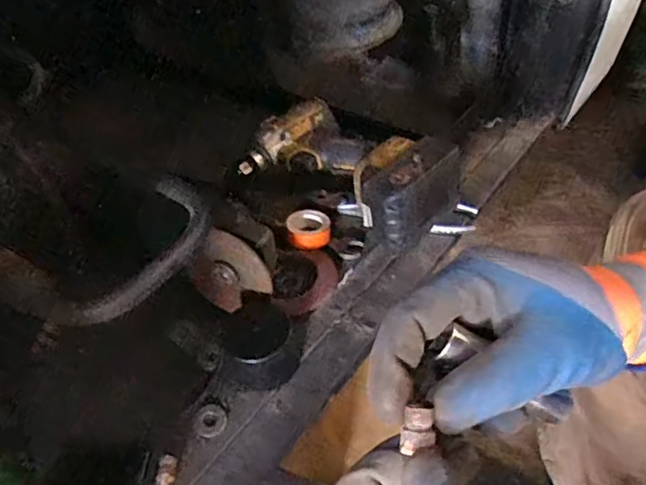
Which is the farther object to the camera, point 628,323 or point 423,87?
point 423,87

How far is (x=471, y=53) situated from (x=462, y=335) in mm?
676

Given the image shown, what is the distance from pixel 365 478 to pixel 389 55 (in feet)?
2.369

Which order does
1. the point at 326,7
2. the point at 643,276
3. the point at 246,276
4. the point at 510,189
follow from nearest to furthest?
the point at 643,276 → the point at 246,276 → the point at 326,7 → the point at 510,189

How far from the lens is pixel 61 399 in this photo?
0.563 meters

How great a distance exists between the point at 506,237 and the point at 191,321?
2.348 ft

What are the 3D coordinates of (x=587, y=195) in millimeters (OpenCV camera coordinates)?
(510, -90, 1156)

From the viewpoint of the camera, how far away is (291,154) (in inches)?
27.42

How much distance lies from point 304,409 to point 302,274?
0.140 metres

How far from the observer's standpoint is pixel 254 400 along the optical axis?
53.6 cm

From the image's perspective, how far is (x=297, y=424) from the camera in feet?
1.715

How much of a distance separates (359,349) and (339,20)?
49.8cm

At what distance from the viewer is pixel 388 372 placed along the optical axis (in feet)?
0.867

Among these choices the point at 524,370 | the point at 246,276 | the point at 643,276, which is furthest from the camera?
the point at 246,276

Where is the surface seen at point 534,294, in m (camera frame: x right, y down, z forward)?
(0.098, 0.024, 0.278)

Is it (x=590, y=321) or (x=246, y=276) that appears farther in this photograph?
(x=246, y=276)

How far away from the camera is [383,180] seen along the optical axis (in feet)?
1.924

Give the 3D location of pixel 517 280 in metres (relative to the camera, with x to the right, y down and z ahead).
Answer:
(0.091, 0.018, 0.282)

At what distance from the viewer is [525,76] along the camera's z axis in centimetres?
74.5

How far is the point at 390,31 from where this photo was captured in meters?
0.849

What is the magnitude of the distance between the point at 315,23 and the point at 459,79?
0.733ft

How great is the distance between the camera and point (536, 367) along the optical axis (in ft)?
0.867

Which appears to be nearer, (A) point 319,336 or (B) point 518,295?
(B) point 518,295
